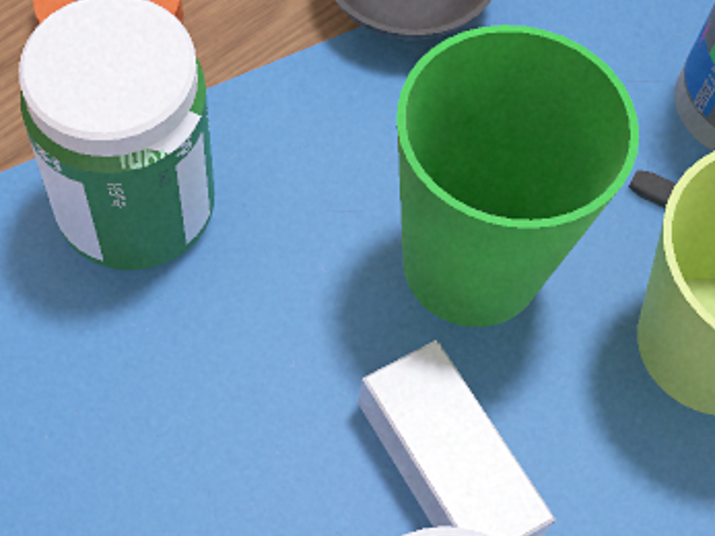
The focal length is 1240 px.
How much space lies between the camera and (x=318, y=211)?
54.7 centimetres

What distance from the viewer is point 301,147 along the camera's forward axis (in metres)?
0.561

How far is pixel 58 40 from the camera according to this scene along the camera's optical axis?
449mm

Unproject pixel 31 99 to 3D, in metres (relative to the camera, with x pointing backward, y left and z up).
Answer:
(-0.437, 0.118, 0.061)

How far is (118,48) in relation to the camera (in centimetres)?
44.9

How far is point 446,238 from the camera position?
0.449 m

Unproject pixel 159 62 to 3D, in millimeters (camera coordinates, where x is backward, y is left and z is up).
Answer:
(-447, 73, 75)

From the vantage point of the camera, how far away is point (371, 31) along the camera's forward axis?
592 mm

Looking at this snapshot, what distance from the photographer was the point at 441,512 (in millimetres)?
465

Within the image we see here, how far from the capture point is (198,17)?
59.0cm

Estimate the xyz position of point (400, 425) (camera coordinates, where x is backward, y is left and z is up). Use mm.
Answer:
(-473, -16, -60)

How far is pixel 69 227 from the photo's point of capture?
50.5 cm
